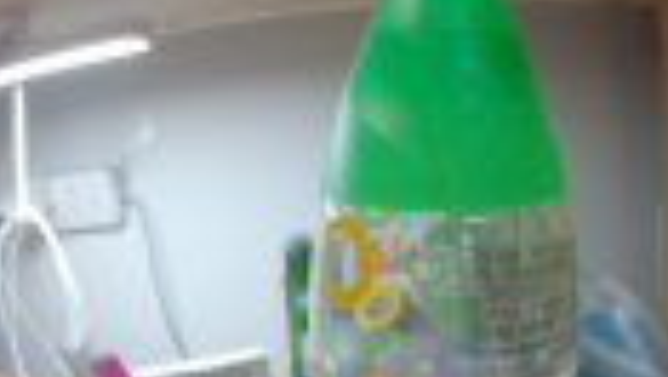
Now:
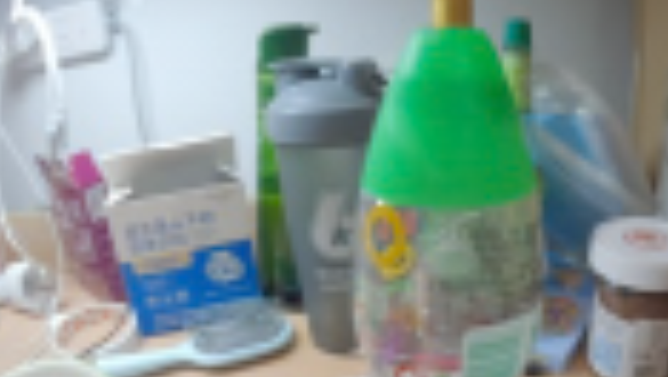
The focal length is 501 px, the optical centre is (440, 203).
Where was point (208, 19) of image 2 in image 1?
[224, 199]
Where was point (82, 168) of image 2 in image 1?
[112, 372]
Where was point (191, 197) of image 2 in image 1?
out of view
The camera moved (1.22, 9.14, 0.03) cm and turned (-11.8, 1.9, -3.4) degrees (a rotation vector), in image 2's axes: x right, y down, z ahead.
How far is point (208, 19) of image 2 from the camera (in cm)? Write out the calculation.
Match in image 1: (224, 199)
Lens distortion: too large to triangulate
Estimated depth ≈ 53.7 cm
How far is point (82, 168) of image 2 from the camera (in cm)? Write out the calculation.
Match in image 1: (112, 372)
Lens distortion: too large to triangulate
Estimated depth ≈ 36.7 cm
